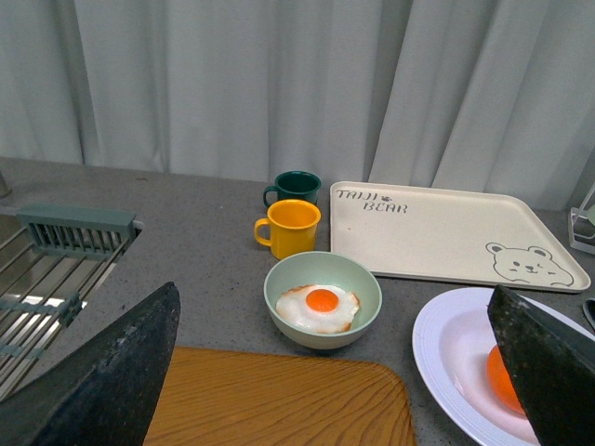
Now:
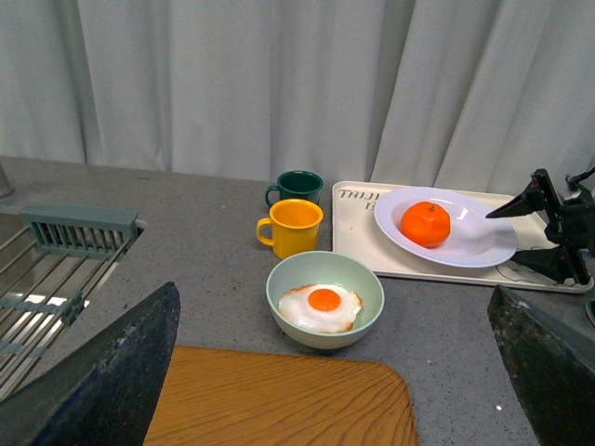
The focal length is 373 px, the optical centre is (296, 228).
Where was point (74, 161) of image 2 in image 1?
[72, 162]
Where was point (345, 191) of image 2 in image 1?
[343, 192]
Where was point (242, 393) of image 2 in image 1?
[239, 394]
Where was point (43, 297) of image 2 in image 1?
[40, 298]
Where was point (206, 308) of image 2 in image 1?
[204, 309]
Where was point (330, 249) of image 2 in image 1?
[328, 249]
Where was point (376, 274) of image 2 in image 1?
[374, 274]
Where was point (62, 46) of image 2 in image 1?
[59, 47]
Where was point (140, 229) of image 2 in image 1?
[138, 230]
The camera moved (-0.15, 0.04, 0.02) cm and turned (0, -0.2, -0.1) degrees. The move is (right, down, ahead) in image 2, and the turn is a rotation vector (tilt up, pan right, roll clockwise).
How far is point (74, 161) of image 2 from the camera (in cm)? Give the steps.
Same point in image 1: (72, 162)
Lens distortion: small
With the camera's turn undone = (72, 162) rotated by (0, 0.2, 0.1) degrees = (74, 162)
Disparity in y = 162 - 161 = 1 px, too small to triangulate
Depth by eye ≈ 79.5 cm
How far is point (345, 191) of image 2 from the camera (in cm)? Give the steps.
Same point in image 1: (343, 192)
Lens distortion: small
With the camera's turn undone = (343, 192) rotated by (0, 0.2, 0.1) degrees = (344, 192)
Disparity in x = 344 - 345 = -1 px, too small to triangulate
Depth by eye ≈ 73.8 cm
